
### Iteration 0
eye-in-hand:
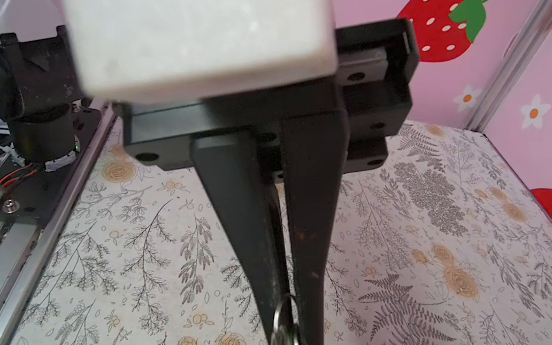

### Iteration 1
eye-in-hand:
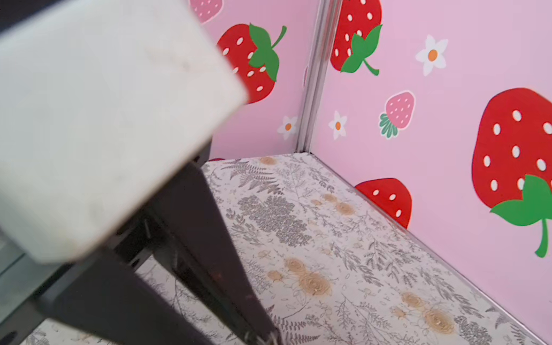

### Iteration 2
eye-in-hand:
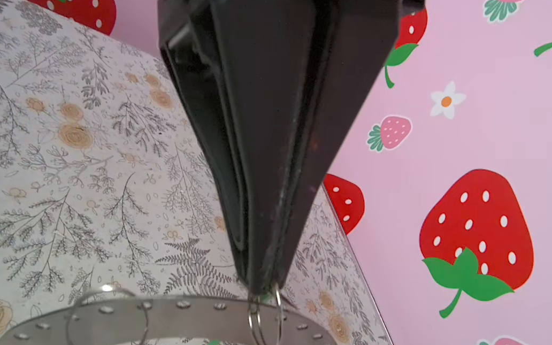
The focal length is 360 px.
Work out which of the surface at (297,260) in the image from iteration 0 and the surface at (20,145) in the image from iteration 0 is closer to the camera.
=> surface at (297,260) in the image from iteration 0
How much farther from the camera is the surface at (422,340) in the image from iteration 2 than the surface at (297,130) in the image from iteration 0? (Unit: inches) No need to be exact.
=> 18
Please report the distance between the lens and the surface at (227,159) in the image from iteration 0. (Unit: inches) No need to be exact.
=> 4
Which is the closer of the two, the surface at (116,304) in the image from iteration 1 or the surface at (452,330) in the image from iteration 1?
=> surface at (116,304) in the image from iteration 1
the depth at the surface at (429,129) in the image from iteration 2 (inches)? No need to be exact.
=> 26
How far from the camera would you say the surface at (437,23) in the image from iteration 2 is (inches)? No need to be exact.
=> 27
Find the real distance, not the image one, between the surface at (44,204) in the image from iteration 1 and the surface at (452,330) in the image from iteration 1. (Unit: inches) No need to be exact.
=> 21
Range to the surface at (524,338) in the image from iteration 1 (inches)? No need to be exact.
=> 19
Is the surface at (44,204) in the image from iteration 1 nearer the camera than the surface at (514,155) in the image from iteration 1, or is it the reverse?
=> surface at (44,204) in the image from iteration 1
